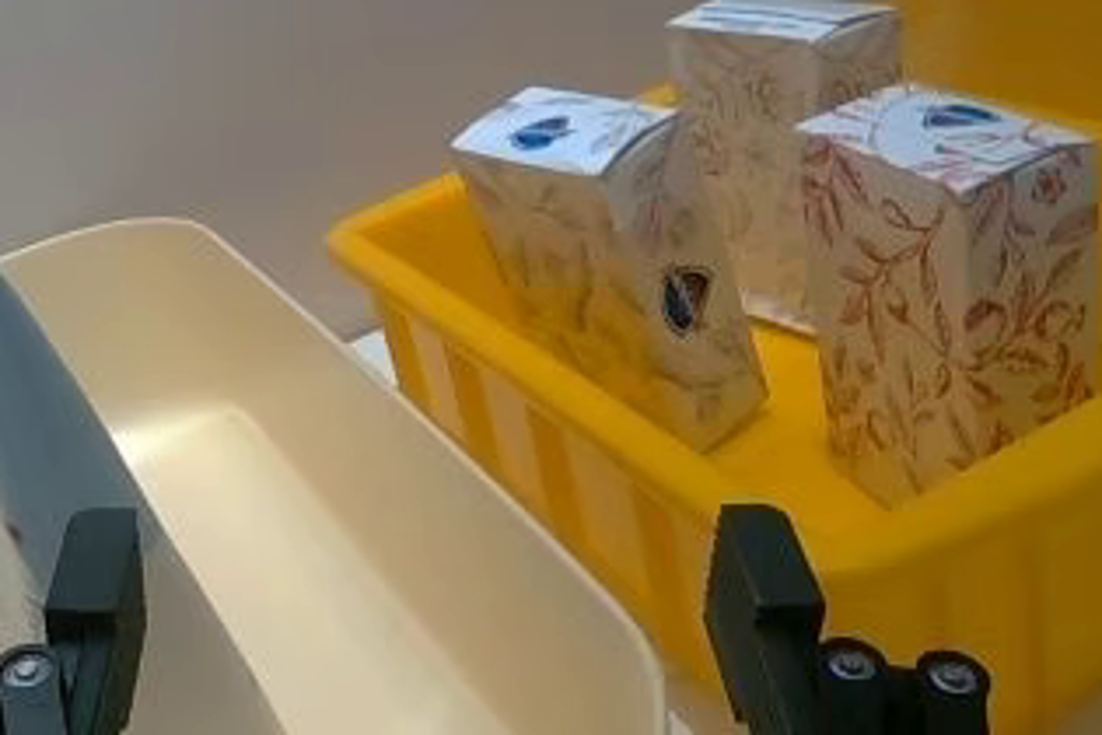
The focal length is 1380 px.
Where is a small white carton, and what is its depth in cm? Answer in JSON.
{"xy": [606, 243], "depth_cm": 35.5}
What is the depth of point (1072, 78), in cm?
44.5
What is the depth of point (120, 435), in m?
0.483
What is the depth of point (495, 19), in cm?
51.7
